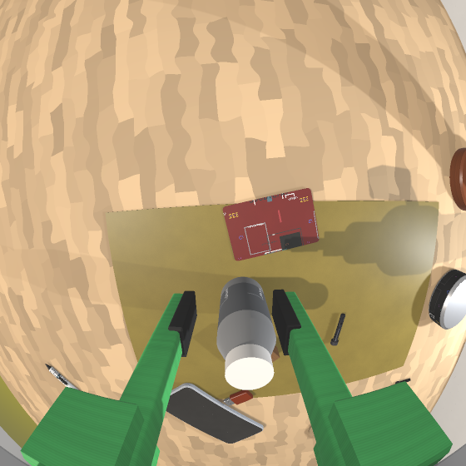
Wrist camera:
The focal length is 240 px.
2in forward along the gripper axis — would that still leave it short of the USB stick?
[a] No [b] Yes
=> b
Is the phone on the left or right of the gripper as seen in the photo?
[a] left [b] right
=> a
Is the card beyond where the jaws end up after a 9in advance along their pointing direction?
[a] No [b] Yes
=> a
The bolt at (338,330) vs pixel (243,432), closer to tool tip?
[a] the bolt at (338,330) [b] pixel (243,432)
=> a
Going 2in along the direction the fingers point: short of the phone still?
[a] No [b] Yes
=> b
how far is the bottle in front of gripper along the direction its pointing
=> 1.1in.
